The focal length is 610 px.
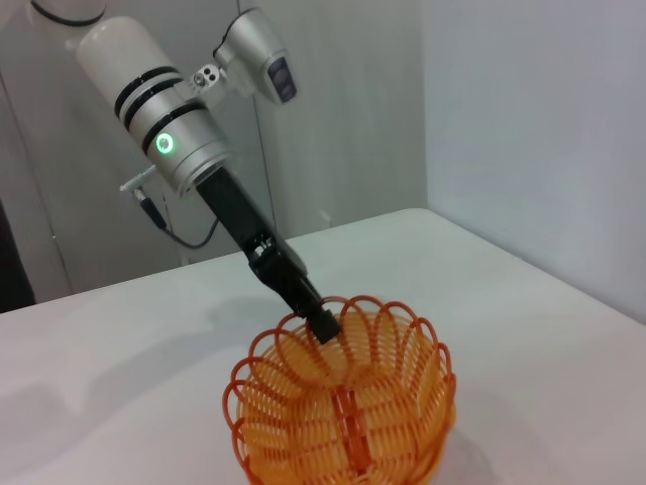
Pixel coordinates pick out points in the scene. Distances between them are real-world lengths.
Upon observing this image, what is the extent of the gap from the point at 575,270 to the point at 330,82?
2.879 feet

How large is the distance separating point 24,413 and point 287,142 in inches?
52.59

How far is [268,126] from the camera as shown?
192.1 cm

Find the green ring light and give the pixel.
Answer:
[164,144]

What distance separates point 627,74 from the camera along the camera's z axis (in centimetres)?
54.1

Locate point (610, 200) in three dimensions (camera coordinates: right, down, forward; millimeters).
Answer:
(271, -42, 596)

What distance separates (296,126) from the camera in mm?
1683

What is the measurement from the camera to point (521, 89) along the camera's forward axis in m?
0.670

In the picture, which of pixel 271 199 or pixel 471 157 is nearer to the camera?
pixel 471 157

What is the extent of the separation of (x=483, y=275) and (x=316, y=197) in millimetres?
1016

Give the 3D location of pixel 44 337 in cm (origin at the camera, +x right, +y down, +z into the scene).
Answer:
(-30.5, 10.0, 66.0)

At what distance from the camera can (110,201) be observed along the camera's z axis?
6.040ft

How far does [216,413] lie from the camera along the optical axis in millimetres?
521

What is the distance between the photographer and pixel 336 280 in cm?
72.9

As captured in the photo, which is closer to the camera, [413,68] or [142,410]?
[142,410]

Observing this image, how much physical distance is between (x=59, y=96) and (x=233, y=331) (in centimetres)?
131.6

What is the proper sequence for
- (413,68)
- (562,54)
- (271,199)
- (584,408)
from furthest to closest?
1. (271,199)
2. (413,68)
3. (562,54)
4. (584,408)

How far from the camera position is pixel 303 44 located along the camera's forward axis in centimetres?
148.9
